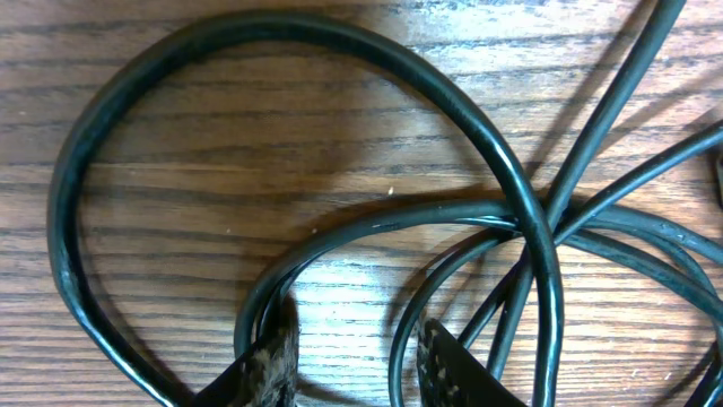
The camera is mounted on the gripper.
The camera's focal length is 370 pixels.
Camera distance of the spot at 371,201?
8 cm
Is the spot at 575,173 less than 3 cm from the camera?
no
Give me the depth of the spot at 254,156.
7 cm
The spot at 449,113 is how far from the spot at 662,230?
6 cm
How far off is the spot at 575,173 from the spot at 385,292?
5 cm
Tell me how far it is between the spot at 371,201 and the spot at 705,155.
8 cm
